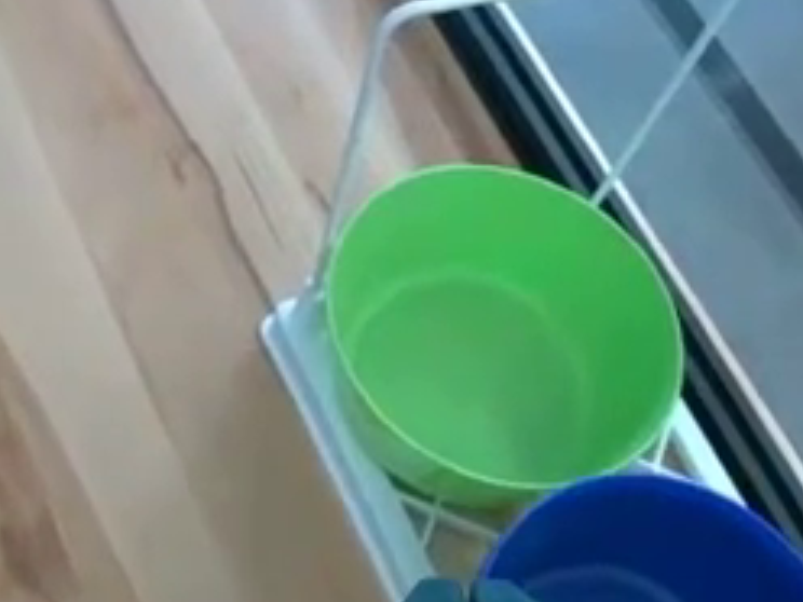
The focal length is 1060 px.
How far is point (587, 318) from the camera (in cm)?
37.5
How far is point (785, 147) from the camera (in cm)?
178.0
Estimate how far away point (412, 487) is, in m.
0.34
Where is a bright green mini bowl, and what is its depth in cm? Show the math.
Position in the image: (506, 334)
Opposite edges: (341, 362), (667, 295)
Size in the image = √((667 - 341)² + (362 - 295)²) = 333 px
True size ≈ 11.3 cm
Depth = focal length · true size / size in the image = 1060 · 11.3 / 333 = 36.0 cm
